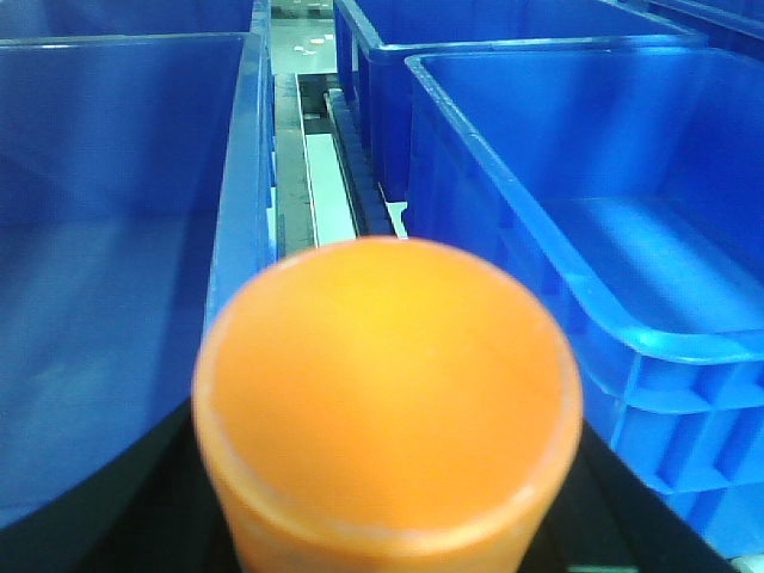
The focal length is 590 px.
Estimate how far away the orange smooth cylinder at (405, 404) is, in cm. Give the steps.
Real size ~ 4.9 cm
Endpoints: (192, 404), (581, 404)
Size in the image = 581 - 192 = 389 px
Distance from the camera = focal length * real size / size in the image = 590 * 4.9 / 389 = 7.4 cm
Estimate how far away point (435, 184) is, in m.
0.466
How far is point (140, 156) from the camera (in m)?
0.541
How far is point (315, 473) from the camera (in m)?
0.066
